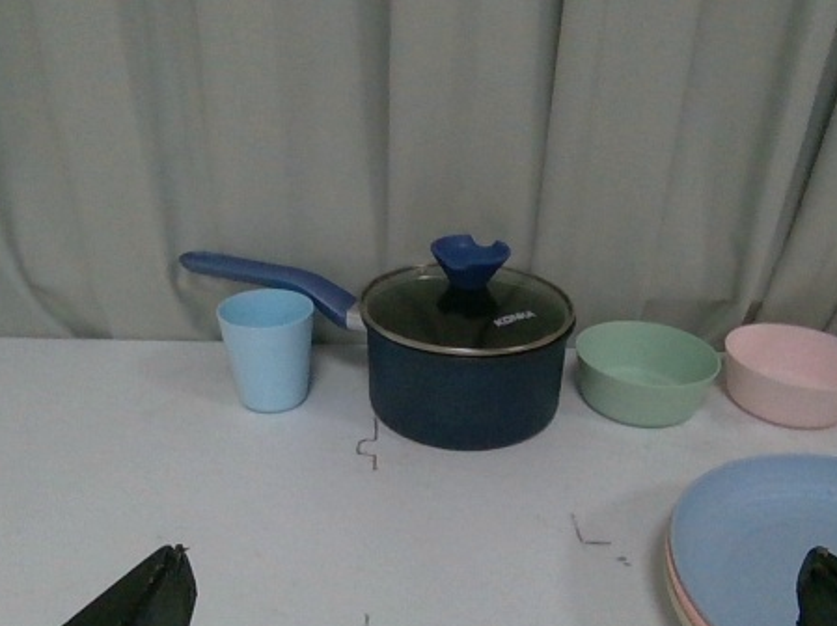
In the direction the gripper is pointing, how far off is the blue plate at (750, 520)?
11.7in
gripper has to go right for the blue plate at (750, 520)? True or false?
True
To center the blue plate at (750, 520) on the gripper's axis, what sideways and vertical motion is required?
8.3in to the right, 9.5in down
